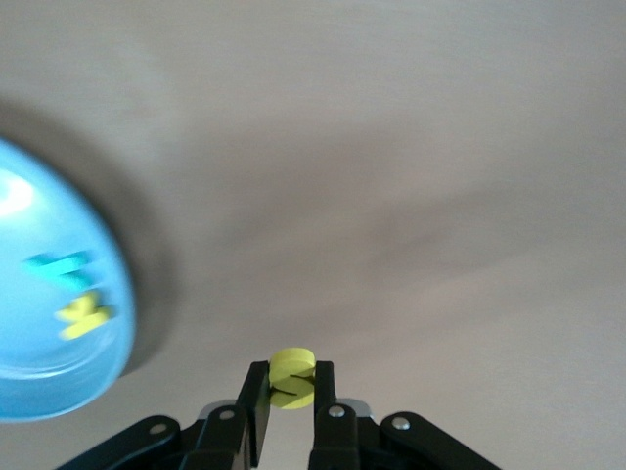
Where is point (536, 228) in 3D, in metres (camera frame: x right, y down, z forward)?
(0.125, -0.006, 0.213)

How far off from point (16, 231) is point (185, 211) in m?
0.100

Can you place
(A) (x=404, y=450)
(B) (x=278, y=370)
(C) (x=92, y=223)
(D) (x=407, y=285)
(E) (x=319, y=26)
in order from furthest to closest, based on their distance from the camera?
(D) (x=407, y=285)
(C) (x=92, y=223)
(E) (x=319, y=26)
(B) (x=278, y=370)
(A) (x=404, y=450)

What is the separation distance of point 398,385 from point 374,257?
10.2 centimetres

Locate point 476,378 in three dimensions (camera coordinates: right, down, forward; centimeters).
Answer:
(11.0, 9.5, 25.8)

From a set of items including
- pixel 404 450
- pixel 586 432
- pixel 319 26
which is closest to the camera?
pixel 404 450

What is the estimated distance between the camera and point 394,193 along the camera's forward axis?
207 mm

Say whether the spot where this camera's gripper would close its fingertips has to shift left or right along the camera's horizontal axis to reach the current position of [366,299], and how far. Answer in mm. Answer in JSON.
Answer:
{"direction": "right", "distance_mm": 41}

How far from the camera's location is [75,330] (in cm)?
23.7

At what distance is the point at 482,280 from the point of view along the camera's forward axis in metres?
0.227

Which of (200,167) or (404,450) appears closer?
(404,450)

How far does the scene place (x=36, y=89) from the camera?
191 mm

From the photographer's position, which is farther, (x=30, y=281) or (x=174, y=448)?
(x=30, y=281)

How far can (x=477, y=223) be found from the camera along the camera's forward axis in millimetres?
213

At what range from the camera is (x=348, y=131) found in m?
0.195

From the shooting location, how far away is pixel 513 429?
0.277 metres

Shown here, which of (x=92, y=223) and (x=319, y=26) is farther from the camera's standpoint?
(x=92, y=223)

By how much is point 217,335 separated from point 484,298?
172mm

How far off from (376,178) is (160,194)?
0.392 ft

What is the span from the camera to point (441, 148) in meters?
0.197

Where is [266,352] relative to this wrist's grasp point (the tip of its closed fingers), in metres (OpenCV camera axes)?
(-0.023, 0.013, 0.090)

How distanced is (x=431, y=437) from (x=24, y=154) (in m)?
0.237

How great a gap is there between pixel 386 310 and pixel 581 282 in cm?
11.7

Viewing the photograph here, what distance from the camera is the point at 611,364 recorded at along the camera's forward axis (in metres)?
0.250

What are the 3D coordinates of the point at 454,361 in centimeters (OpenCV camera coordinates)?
(9.3, 8.2, 25.3)

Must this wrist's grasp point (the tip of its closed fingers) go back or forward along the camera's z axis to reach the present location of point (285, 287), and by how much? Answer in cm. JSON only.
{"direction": "forward", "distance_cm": 6.9}

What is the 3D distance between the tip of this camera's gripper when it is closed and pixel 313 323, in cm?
8.0
